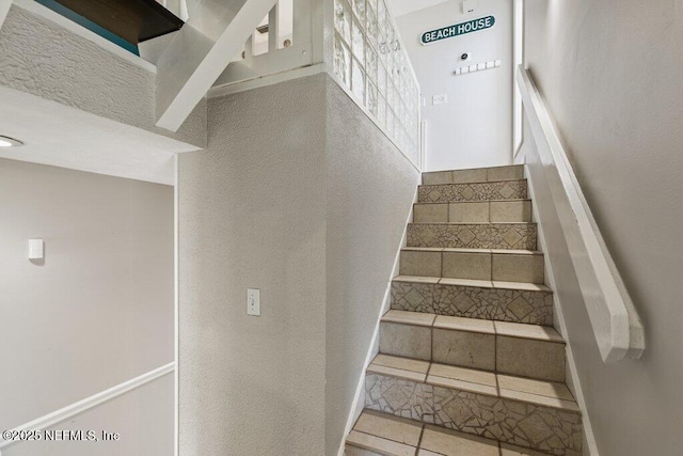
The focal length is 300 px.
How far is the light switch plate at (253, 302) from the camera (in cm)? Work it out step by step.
Opposite edges: (253, 288), (253, 316)
Physical size: about 10.8 cm
Size in pixels = 316 - 288 = 28 px
Depth = focal length * physical size / size in pixels = 300 * 10.8 / 28 = 115.7 cm
